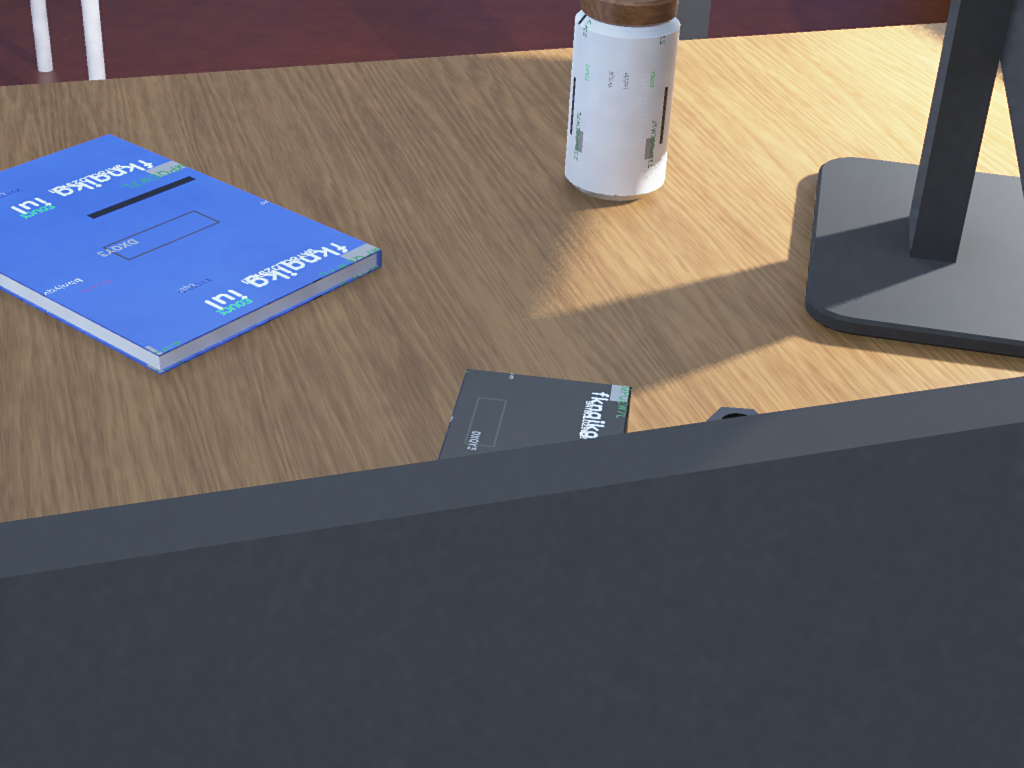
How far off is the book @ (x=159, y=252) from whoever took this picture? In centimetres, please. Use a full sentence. In this image, the depth of the book @ (x=159, y=252) is roughly 83.4 cm.
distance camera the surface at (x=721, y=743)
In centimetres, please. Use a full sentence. The depth of the surface at (x=721, y=743) is 43.1 cm.
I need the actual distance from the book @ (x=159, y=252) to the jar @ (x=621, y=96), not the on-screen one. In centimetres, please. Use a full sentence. distance from the book @ (x=159, y=252) to the jar @ (x=621, y=96) is roughly 27.6 cm
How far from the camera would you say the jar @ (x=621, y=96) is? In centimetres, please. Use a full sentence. The jar @ (x=621, y=96) is at a depth of 90.2 cm.
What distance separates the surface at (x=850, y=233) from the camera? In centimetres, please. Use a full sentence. In camera coordinates, the surface at (x=850, y=233) has a depth of 89.5 cm.
